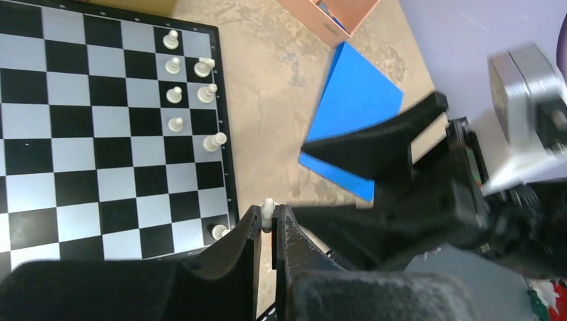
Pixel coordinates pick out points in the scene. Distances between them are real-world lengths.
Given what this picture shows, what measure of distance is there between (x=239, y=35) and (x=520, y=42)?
531 millimetres

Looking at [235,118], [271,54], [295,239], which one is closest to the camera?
[295,239]

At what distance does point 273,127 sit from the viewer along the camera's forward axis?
16.01 inches

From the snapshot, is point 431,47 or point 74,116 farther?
point 431,47

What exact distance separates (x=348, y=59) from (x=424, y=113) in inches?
11.74

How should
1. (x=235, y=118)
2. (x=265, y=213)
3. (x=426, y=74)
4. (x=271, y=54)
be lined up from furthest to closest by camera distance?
(x=426, y=74) → (x=271, y=54) → (x=235, y=118) → (x=265, y=213)

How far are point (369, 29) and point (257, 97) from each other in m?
0.300

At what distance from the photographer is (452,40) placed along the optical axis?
0.621 meters

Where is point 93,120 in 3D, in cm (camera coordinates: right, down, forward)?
(-19.1, -4.2, 27.9)

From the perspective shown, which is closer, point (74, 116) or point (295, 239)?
point (295, 239)

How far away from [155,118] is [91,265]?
30.7 cm

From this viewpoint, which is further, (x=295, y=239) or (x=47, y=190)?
(x=47, y=190)

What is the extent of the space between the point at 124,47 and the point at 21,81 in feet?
0.311

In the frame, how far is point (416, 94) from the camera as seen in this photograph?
1.983ft

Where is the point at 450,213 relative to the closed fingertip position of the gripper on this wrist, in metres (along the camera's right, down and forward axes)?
(0.094, 0.002, 0.002)

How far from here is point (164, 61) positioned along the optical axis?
32.3 cm

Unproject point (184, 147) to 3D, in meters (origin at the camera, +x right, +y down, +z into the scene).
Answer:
(-0.116, -0.018, 0.323)

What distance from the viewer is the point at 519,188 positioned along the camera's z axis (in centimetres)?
20.8

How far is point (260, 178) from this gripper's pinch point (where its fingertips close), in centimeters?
24.0

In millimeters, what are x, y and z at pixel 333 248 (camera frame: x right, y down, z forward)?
(35, 65, 219)

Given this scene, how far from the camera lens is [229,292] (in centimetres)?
4.5

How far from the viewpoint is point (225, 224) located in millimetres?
337

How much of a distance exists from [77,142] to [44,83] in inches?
2.33

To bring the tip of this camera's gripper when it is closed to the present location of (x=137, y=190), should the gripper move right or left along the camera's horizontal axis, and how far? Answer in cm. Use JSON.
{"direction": "left", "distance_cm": 14.6}

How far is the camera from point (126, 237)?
0.925ft

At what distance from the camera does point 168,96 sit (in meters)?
0.315

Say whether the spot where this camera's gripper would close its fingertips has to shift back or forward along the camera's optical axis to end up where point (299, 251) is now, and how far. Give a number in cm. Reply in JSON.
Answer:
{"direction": "back", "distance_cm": 6.2}
